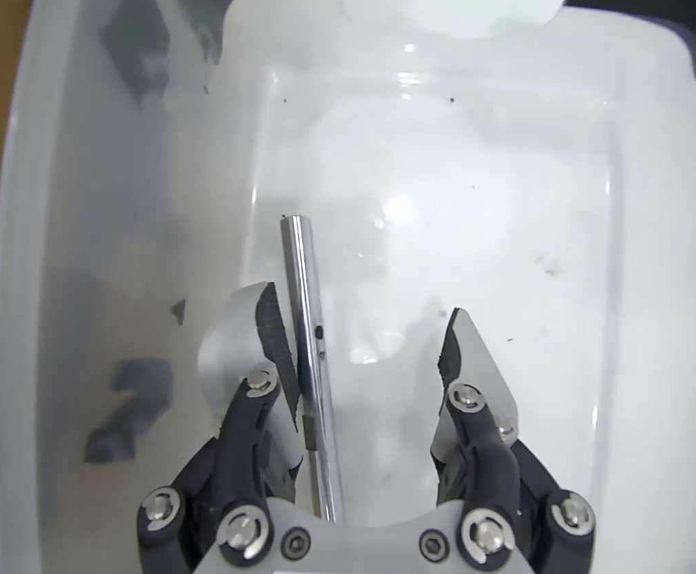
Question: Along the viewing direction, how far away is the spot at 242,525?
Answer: 57 mm.

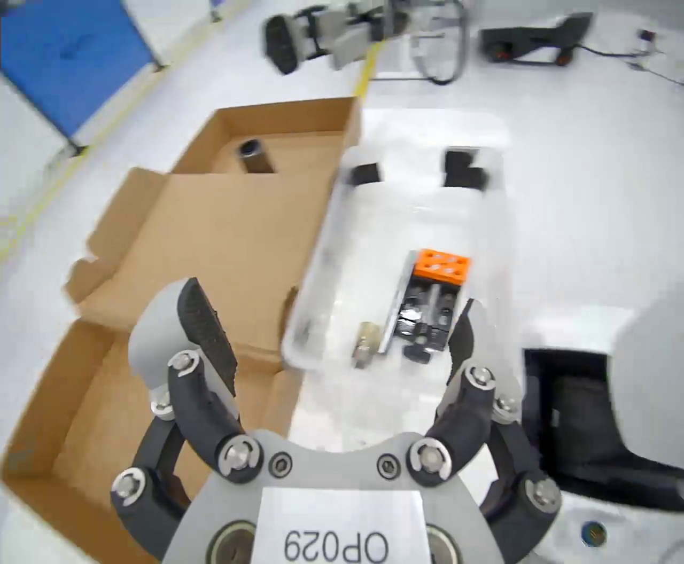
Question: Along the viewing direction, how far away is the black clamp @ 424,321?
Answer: 306 mm.

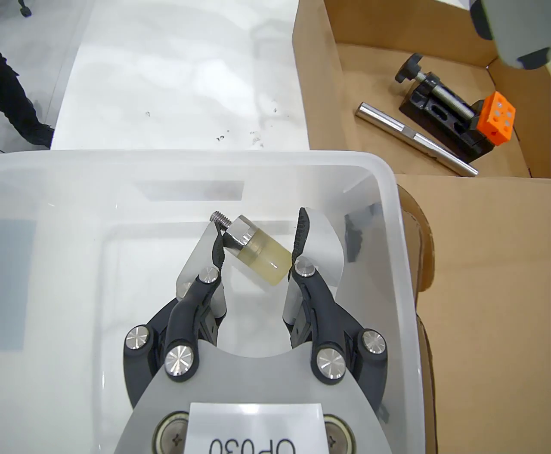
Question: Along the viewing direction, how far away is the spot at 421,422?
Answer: 78 mm.

